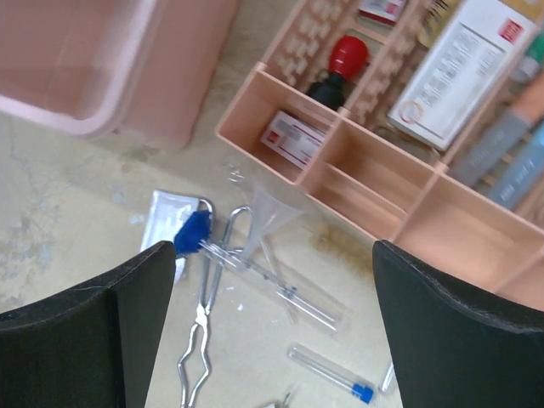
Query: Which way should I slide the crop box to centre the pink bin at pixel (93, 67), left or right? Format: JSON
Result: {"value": "left"}
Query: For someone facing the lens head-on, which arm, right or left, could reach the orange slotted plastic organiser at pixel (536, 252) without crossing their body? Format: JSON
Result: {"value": "left"}
